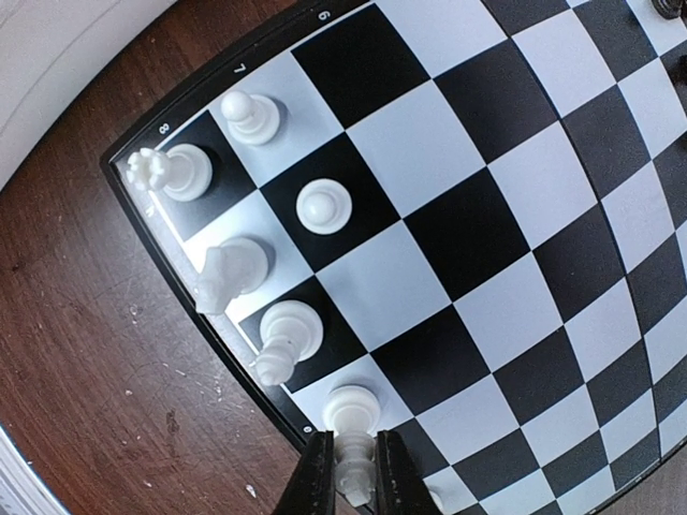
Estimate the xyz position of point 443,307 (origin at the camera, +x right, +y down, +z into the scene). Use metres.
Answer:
(0.030, 0.017, 0.113)

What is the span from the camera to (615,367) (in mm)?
116

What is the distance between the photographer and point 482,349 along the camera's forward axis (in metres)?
0.115

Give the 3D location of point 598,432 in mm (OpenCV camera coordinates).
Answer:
(111, 80, 123)

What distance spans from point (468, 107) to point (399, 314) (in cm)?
6.8

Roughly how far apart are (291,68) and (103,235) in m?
0.102

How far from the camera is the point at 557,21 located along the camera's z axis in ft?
0.310

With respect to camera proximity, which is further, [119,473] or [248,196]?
[119,473]

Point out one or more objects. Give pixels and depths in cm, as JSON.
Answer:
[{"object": "white chessman", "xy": [351, 413], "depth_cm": 10.6}, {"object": "board", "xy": [503, 215], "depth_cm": 10.7}, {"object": "tiny white plastic chessmen", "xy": [324, 204], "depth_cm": 10.2}, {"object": "small square chessboard", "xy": [471, 215], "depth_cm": 10.8}]

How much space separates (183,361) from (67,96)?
118mm

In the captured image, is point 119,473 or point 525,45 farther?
point 119,473

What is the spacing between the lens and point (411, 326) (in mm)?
114

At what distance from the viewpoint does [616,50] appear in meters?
0.095

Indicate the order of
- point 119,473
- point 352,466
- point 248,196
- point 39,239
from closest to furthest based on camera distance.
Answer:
1. point 352,466
2. point 248,196
3. point 39,239
4. point 119,473

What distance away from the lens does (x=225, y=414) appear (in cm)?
14.2

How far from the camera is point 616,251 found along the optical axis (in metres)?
0.108

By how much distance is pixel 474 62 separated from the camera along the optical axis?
0.325ft

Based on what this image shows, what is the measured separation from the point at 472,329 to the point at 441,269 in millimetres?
24
